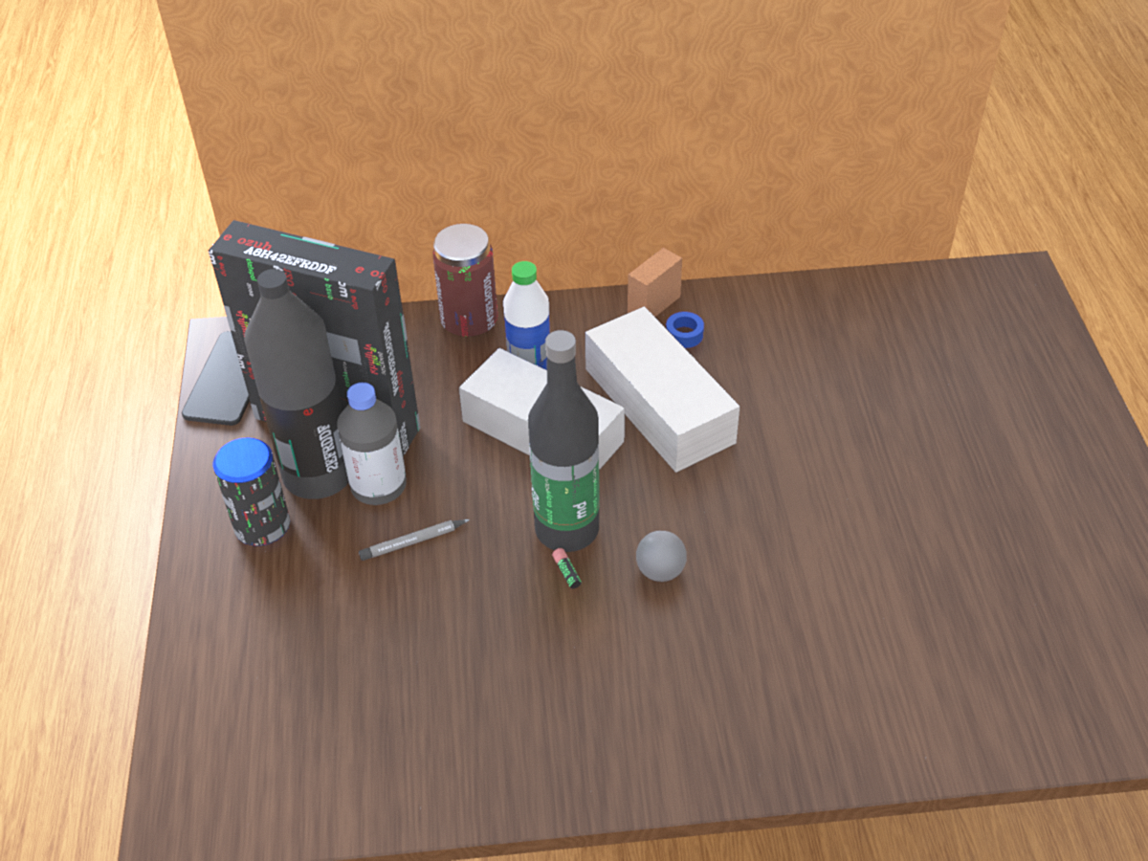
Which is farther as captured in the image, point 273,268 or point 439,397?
point 439,397

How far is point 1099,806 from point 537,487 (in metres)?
1.154

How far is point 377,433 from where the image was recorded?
155.1 cm

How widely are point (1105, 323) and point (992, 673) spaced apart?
62.50 inches

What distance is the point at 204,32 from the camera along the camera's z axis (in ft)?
6.268

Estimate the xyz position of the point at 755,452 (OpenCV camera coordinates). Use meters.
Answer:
(0.222, 0.028, 1.675)

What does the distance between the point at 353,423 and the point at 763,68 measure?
2.964ft

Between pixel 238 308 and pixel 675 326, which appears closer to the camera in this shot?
pixel 238 308

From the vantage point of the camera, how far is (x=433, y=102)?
203.2cm

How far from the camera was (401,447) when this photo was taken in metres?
1.668

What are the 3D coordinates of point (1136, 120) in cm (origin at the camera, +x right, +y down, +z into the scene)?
(135.8, -74.9, 330.1)

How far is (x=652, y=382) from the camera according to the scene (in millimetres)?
1666

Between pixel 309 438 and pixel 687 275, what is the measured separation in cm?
95.7

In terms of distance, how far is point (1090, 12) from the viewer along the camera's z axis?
142.82 inches

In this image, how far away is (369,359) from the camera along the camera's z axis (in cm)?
155.9

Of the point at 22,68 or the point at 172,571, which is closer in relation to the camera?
the point at 172,571

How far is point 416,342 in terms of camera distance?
181.8 cm
